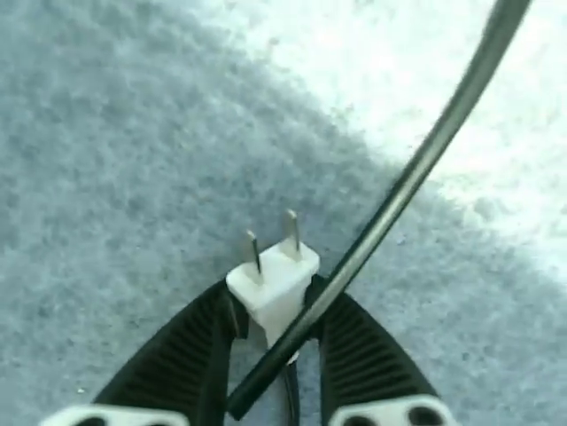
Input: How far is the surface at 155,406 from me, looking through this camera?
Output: 0.078 m
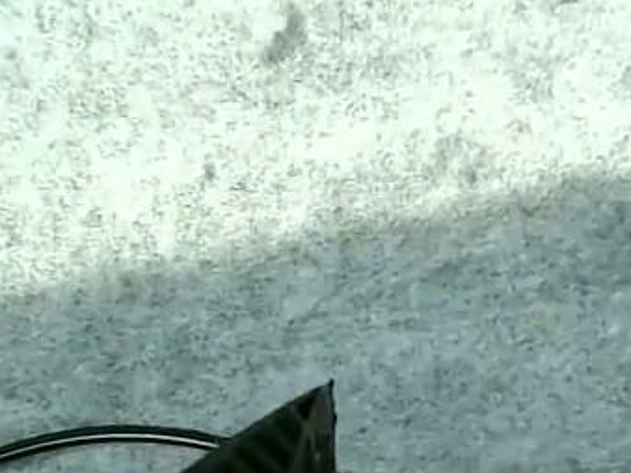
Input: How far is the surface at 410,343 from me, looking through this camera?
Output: 0.179 m
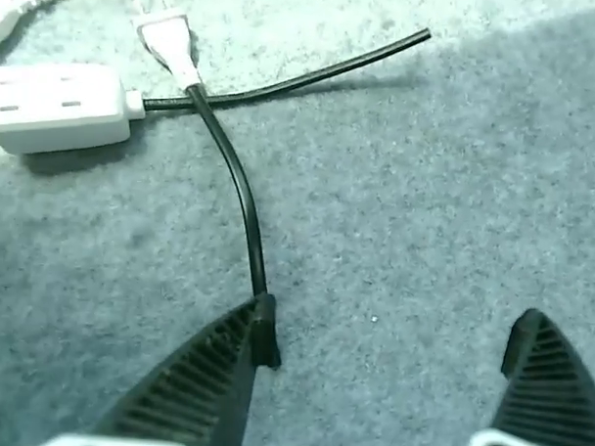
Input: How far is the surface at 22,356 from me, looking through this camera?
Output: 0.162 m
